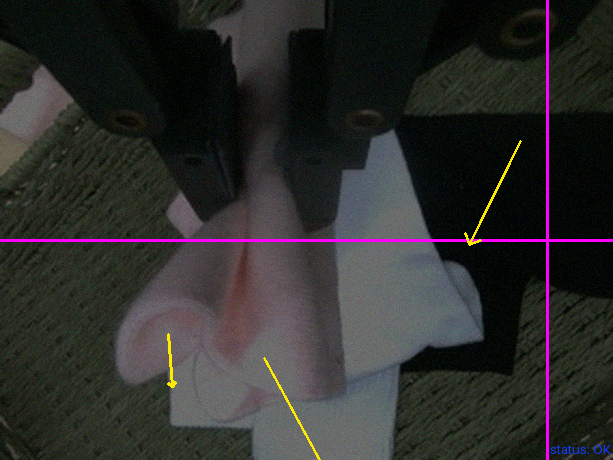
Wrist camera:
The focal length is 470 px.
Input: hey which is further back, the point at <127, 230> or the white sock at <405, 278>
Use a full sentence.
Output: In terms of distance to the camera, between the point at <127, 230> and the white sock at <405, 278> the larger belongs to the point at <127, 230>.
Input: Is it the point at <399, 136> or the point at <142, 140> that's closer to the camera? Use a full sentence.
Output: For the point at <399, 136> versus the point at <142, 140>, closer to the camera is the point at <399, 136>.
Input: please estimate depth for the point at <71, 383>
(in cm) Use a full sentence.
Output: The camera sees the point at <71, 383> at a depth of 27.6 cm.
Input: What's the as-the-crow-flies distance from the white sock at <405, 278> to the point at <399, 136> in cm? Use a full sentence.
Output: Taking depth into account, the white sock at <405, 278> and the point at <399, 136> are 6.4 cm apart.
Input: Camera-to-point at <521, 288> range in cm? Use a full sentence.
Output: From the viewpoint of this photo, the point at <521, 288> is 21.0 cm away.
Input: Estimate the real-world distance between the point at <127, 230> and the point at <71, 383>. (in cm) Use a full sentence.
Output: The segment joining the point at <127, 230> and the point at <71, 383> has a length of 9.9 cm.
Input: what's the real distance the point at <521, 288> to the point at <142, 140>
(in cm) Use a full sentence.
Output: The distance from the point at <521, 288> to the point at <142, 140> is 20.1 cm.
